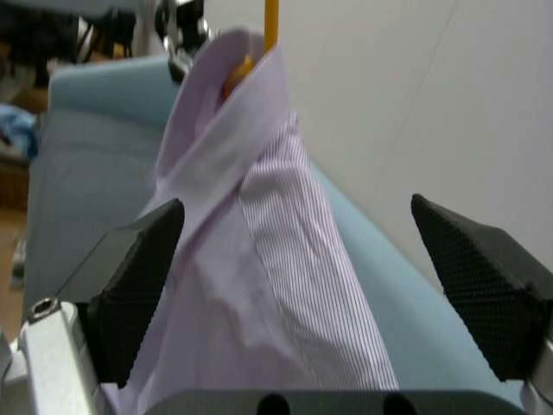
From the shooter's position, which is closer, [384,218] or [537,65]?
[537,65]

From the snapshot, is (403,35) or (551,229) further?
(403,35)

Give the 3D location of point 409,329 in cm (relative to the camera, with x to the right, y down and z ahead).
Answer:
(29.7, 19.7, 60.8)

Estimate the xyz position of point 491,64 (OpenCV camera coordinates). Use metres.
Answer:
(0.441, -0.221, 0.563)

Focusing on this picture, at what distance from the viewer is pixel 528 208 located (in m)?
0.519

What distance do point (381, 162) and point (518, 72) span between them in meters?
0.300

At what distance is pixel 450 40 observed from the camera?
0.620 m

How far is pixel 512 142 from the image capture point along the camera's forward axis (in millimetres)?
536

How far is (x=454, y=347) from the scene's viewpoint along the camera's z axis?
55.8 cm

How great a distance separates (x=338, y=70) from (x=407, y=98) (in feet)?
0.773

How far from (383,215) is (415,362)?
0.279 metres

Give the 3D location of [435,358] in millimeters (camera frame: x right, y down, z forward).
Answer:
(327, 227, 564)

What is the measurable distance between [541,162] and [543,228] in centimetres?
9.1

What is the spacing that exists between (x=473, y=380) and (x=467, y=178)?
0.303m

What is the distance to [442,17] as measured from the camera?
631 mm

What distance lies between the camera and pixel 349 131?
2.696 ft

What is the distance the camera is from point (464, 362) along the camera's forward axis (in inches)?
21.25

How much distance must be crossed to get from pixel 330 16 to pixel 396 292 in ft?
2.119

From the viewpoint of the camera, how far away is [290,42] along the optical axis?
101.0 cm

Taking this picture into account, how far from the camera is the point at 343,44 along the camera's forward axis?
32.89 inches

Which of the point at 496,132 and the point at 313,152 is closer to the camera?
the point at 496,132
